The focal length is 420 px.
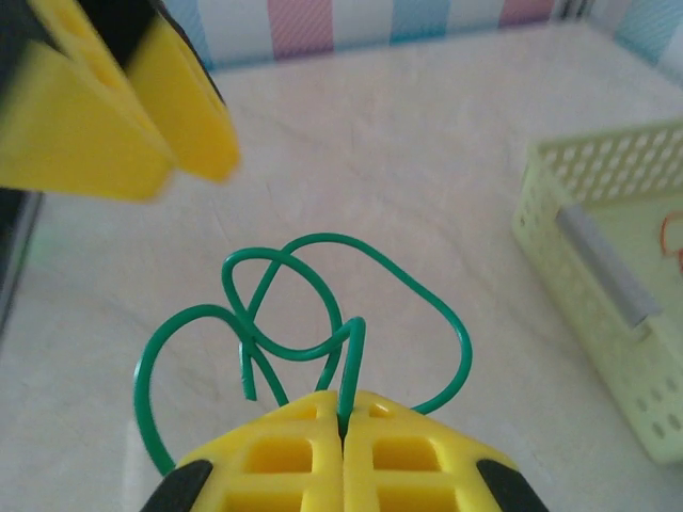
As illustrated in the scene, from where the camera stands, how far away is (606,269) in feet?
0.739

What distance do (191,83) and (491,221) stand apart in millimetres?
276

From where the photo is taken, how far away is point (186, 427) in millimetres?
261

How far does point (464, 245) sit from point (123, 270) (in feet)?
0.917

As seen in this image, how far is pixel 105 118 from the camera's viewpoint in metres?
0.095

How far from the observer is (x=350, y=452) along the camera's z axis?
6.6 cm

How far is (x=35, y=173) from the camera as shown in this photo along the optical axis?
94 millimetres

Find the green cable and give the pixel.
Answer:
(353, 357)

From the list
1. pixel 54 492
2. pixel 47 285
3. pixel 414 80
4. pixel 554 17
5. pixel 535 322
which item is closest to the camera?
pixel 54 492

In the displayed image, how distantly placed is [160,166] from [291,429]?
0.244 ft

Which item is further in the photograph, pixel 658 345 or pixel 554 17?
pixel 554 17

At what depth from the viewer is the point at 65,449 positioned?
0.834 ft

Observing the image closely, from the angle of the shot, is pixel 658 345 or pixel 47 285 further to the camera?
pixel 47 285

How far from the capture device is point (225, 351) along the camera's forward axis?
29.2cm

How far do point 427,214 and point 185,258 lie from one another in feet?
0.686

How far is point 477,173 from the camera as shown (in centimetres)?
39.8

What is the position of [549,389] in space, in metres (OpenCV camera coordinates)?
(0.137, 0.085, 0.268)

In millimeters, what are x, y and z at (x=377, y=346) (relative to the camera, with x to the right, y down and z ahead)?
(28, 61, 291)
